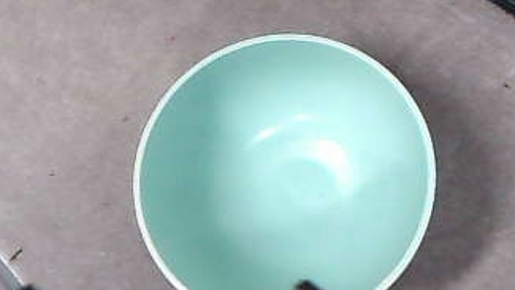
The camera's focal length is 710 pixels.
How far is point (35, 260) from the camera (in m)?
0.367
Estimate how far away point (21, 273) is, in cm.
36.8
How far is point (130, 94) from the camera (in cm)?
37.8
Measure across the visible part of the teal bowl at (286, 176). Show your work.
Actual size ≈ 11.7 cm
Edges: (136, 220), (432, 140)
Size in the image = √((432 − 136)² + (220 − 140)²) = 307 px
